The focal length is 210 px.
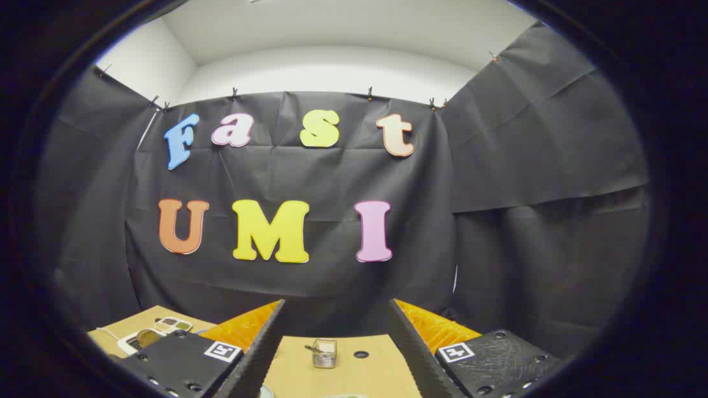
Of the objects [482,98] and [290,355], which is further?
[482,98]

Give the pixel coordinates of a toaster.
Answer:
(324, 354)

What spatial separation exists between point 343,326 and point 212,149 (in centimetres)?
120.9

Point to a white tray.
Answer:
(140, 339)

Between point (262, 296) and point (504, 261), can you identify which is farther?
point (262, 296)

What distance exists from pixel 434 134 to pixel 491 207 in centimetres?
53.8

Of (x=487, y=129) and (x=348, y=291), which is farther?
(x=348, y=291)

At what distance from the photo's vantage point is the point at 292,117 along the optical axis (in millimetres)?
957

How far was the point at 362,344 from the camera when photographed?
617 mm

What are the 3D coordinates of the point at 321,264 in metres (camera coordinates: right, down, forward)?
(-0.139, 0.324, 0.851)

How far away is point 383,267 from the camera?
0.890 metres

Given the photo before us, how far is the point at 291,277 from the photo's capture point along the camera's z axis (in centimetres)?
81.7

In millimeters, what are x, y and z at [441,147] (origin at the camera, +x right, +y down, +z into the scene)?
(451, -310, 975)

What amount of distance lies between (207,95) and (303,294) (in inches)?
57.79

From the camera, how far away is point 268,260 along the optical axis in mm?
822

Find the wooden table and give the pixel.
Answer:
(336, 380)

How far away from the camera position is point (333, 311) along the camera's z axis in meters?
0.809

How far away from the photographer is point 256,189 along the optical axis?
866mm

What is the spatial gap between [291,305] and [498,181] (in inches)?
41.56

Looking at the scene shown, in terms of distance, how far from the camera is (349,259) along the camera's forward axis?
2.851 ft
